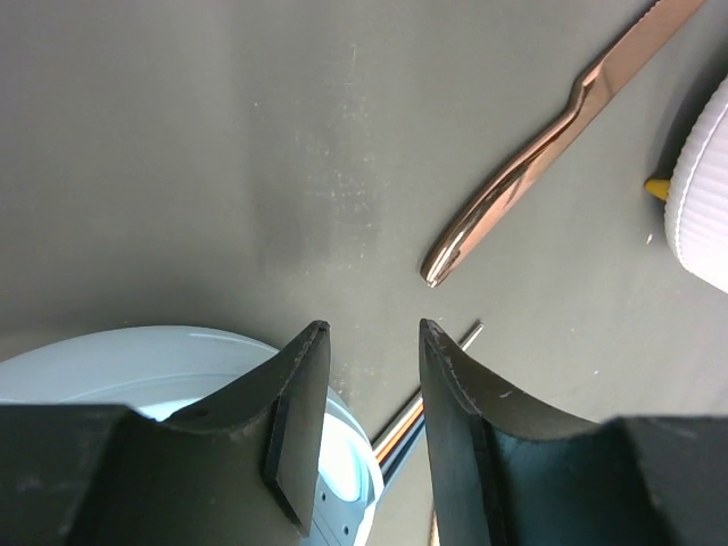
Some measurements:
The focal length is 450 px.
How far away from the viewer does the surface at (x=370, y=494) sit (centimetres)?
~19.6 centimetres
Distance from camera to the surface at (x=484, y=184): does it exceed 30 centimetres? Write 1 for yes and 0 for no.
0
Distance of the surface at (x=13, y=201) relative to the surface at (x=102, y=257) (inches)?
~1.1 inches
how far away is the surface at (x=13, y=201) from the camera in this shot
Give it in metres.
~0.120 metres
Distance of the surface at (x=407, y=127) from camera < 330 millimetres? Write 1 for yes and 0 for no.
1
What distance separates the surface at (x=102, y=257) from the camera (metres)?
~0.137 metres
